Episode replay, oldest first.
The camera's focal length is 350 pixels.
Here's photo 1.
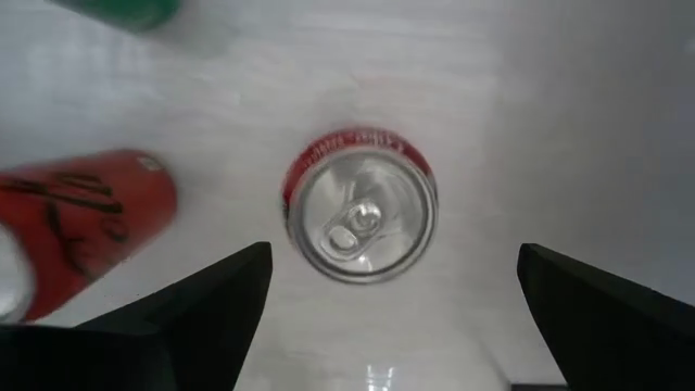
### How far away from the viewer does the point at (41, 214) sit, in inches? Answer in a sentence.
The image puts the point at (41, 214) at a depth of 5.3 inches.

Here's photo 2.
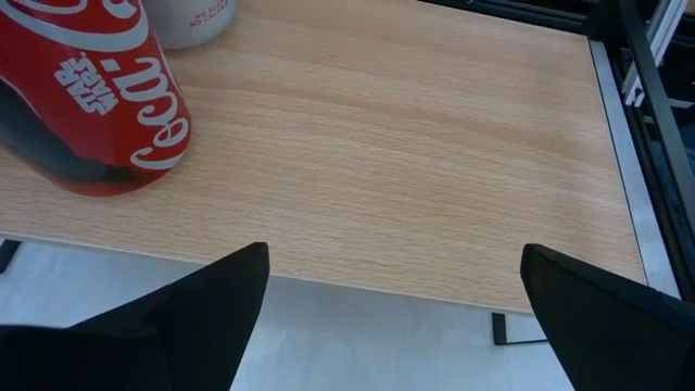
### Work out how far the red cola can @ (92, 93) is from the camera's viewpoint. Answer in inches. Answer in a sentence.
The scene depth at the red cola can @ (92, 93) is 4.0 inches.

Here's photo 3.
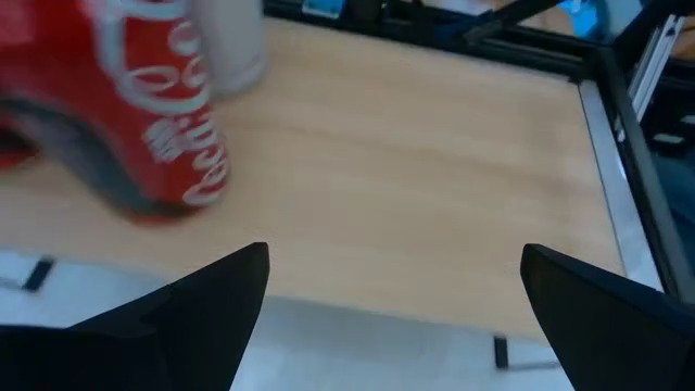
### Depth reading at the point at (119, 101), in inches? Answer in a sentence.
The point at (119, 101) appears at a camera distance of 3.9 inches.

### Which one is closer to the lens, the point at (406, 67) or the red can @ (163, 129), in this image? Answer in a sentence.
In the depth comparison of the point at (406, 67) and the red can @ (163, 129), the closer one is the red can @ (163, 129).

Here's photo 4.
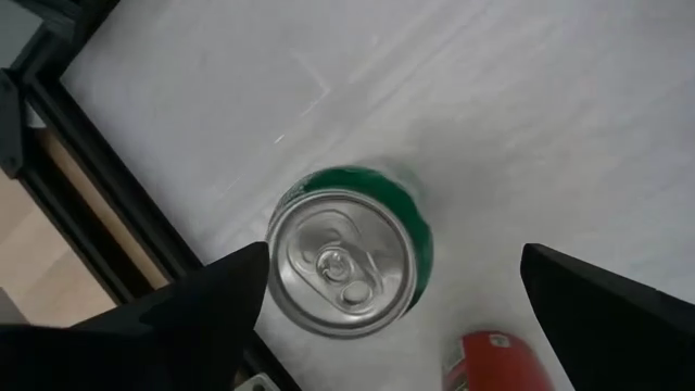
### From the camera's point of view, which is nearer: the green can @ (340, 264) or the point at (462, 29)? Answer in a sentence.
Of the green can @ (340, 264) and the point at (462, 29), the one in front from the camera's view is the green can @ (340, 264).

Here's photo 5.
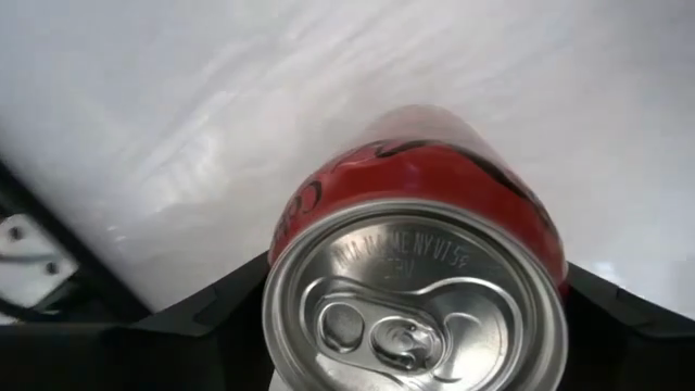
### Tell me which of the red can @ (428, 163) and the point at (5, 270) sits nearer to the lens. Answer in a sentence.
In the comparison between the red can @ (428, 163) and the point at (5, 270), the closer to the camera is the red can @ (428, 163).

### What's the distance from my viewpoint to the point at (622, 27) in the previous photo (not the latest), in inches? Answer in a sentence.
The range from the camera to the point at (622, 27) in the previous photo (not the latest) is 7.7 inches.

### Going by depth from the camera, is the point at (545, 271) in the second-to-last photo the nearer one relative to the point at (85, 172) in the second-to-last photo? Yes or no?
Yes.

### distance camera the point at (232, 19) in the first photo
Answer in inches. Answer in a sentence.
The scene depth at the point at (232, 19) in the first photo is 8.7 inches.

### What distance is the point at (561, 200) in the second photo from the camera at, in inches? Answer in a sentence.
From the lens, the point at (561, 200) in the second photo is about 7.3 inches away.

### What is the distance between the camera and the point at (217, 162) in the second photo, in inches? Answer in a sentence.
The point at (217, 162) in the second photo is at a depth of 6.5 inches.

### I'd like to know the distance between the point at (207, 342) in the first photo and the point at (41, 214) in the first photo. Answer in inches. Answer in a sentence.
The estimated distance from the point at (41, 214) in the first photo to the point at (207, 342) in the first photo is 4.3 inches.

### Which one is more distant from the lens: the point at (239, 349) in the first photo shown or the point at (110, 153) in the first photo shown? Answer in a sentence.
When the point at (239, 349) in the first photo shown and the point at (110, 153) in the first photo shown are compared by camera distance, the farther is the point at (110, 153) in the first photo shown.

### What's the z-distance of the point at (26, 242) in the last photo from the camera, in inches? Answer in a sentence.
The range from the camera to the point at (26, 242) in the last photo is 8.7 inches.

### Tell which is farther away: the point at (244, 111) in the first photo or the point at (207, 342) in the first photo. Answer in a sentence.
Between the point at (244, 111) in the first photo and the point at (207, 342) in the first photo, the greater distance from the camera belongs to the point at (244, 111) in the first photo.

